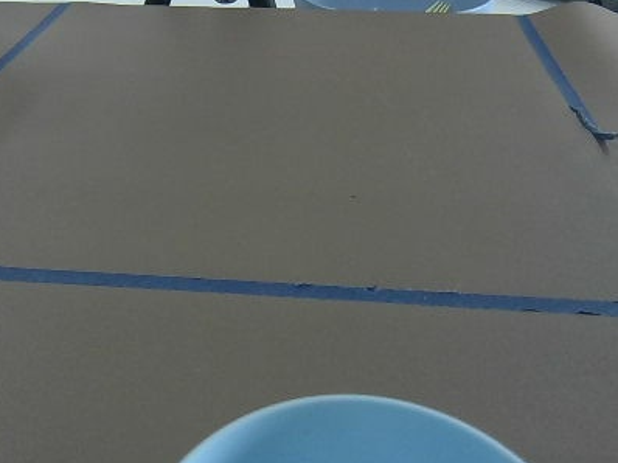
Input: whether the point at (275,140) is farther from the viewer than the point at (378,87)
Output: No.
Input: Pick the nearer of the point at (474,409) and the point at (34,126).
Output: The point at (474,409).
Input: How far is the point at (502,55) from me, looking through this camera?
Output: 0.560 meters.
Input: Tell me the distance between the camera and the point at (244,139).
Output: 0.434 meters.
Input: camera to the point at (65,190) distance pls
Output: 0.379 meters.
